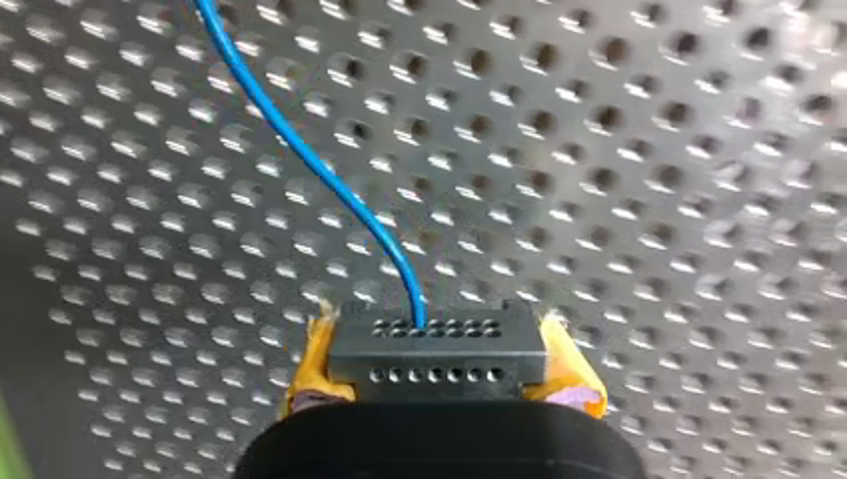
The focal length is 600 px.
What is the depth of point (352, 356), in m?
0.111
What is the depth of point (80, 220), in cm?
22.9
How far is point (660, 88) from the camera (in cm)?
18.3
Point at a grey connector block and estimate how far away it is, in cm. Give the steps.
Location: (472, 358)
Opposite edges: (330, 352), (544, 349)
Size in the image = sqrt((544 - 330)^2 + (352 - 349)^2) = 214 px
True size ≈ 4.0 cm
Depth = focal length * true size / size in the image = 600 * 4.0 / 214 = 11.2 cm
